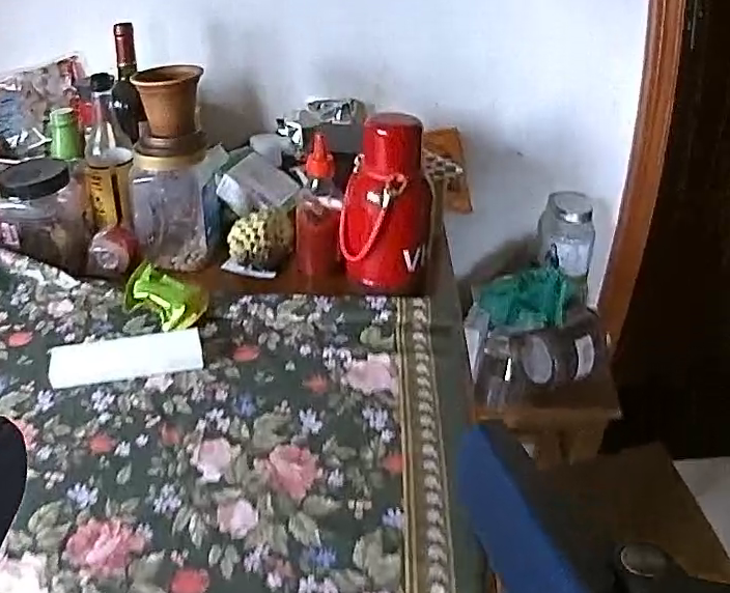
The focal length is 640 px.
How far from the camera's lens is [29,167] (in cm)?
69.1

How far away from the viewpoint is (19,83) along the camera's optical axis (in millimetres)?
929

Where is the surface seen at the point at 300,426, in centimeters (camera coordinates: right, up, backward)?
(-5.6, -11.7, -56.7)

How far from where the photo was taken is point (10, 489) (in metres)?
0.093

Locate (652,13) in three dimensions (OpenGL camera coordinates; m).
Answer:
(0.477, 0.429, -0.872)

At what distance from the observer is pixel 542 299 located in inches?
37.87

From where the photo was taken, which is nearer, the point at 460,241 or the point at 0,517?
the point at 0,517

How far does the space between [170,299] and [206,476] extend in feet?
0.754

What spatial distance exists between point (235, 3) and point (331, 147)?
34.7 centimetres

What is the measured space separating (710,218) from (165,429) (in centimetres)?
184.6

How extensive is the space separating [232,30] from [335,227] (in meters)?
0.403

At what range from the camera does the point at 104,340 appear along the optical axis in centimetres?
62.1

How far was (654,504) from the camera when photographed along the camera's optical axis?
2.687ft

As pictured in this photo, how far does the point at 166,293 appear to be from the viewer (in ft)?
2.195

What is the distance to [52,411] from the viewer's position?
554mm

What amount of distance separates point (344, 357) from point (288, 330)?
7.5 centimetres

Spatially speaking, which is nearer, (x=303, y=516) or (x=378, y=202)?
(x=303, y=516)

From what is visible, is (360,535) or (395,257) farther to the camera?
(395,257)

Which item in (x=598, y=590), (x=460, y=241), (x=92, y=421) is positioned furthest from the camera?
(x=460, y=241)

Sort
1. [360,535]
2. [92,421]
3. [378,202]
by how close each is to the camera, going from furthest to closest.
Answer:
1. [378,202]
2. [92,421]
3. [360,535]

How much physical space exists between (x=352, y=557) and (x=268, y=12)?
0.780 metres

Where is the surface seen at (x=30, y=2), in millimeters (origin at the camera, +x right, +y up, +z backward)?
(-534, 489, -866)

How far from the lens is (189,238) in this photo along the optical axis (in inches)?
30.43
